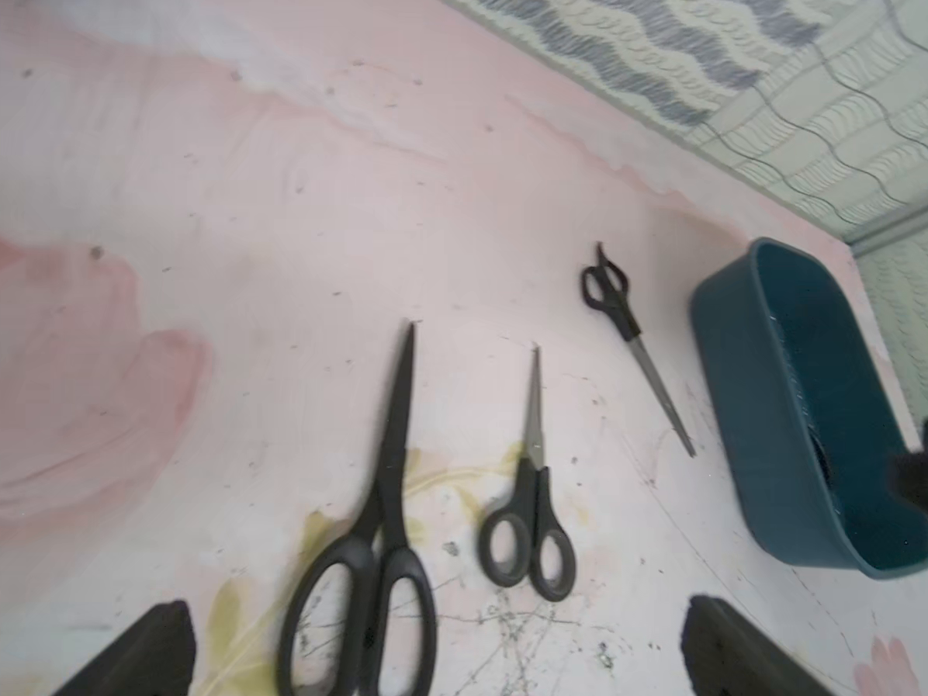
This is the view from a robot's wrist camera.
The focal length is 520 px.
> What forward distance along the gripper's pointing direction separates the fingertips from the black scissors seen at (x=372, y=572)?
Around 98 millimeters forward.
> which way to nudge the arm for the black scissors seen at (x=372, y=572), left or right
Left, I think.
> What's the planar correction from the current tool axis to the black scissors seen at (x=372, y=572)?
You'd move 28 millimeters left and 101 millimeters down.
